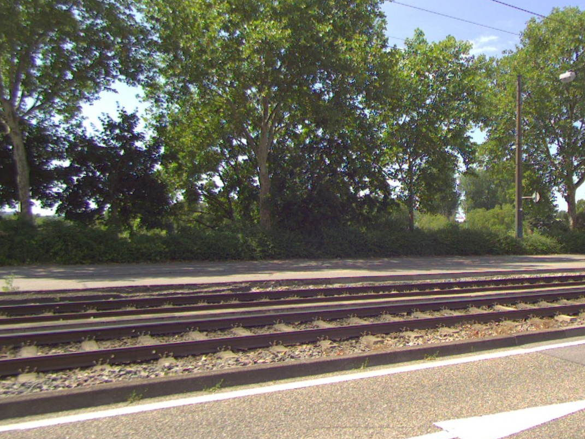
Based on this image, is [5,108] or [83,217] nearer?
[5,108]

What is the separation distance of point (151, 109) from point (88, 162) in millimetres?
4162

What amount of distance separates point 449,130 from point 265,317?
22.2 metres

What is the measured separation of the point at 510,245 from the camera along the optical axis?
108 feet

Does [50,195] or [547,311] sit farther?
[50,195]

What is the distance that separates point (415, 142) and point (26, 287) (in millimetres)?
21749

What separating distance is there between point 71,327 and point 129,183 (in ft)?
64.3

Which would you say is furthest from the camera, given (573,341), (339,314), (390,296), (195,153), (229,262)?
(195,153)

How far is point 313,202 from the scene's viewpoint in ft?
98.4

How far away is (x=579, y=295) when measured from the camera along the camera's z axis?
1132 cm

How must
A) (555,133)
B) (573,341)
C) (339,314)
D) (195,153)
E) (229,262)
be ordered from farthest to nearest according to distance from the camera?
1. (555,133)
2. (195,153)
3. (229,262)
4. (339,314)
5. (573,341)

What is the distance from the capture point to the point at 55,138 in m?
25.8

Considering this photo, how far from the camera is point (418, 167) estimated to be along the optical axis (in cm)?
2970

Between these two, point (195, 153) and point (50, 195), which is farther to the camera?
point (195, 153)

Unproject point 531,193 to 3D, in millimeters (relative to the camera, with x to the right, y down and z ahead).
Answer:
(15277, -1579, 33014)

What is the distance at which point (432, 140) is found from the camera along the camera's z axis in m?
29.7

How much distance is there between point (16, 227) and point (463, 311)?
1873cm

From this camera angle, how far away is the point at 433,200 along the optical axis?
103ft

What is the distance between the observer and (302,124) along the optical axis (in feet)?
130

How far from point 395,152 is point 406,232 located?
6092 millimetres

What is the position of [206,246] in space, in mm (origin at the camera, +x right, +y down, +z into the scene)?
(-3723, 1164, 24233)

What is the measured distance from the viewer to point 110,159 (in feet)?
81.0

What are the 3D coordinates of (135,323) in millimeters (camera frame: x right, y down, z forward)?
(-2136, 1381, 7680)
